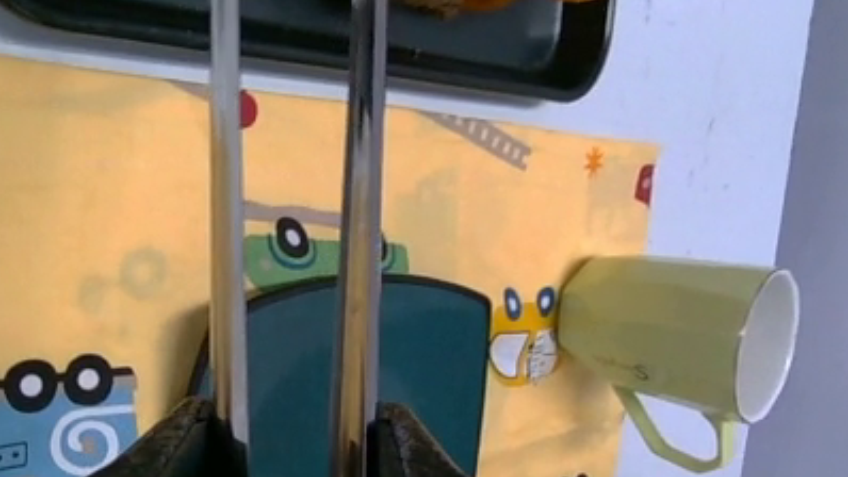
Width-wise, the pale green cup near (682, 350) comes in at 5 inches.
